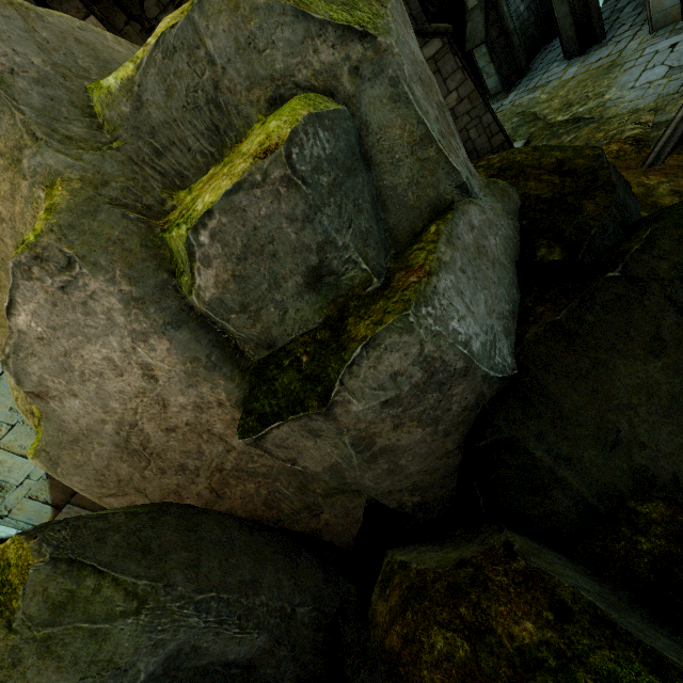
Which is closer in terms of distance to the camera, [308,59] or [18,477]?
[308,59]

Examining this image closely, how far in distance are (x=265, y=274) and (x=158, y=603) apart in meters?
2.53

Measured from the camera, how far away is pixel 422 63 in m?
3.38

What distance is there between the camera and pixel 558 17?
12.7 meters

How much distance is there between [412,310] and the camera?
245cm

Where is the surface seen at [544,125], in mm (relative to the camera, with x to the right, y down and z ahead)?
(6855, -7287, 11516)

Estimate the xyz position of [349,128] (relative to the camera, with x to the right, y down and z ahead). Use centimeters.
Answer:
(7, -176, 282)

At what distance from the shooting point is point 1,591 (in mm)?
2270

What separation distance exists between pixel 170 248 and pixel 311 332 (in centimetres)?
139

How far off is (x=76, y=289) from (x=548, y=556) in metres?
4.23

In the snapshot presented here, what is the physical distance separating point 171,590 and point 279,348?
1.99 m

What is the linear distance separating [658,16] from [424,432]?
16.2m

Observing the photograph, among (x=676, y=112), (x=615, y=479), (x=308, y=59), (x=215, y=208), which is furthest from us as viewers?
(x=676, y=112)

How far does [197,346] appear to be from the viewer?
9.93ft

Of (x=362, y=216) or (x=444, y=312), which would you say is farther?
(x=362, y=216)

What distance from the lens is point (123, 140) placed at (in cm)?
301

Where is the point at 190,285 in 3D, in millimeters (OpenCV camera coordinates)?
(-1218, -452, 2754)

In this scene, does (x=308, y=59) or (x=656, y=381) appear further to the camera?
(x=656, y=381)

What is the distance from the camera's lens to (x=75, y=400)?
3.15 m

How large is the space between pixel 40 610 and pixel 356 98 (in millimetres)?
4501

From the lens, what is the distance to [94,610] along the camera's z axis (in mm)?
2303

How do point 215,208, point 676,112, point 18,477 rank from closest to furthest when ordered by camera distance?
point 215,208, point 18,477, point 676,112

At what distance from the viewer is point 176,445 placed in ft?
11.2
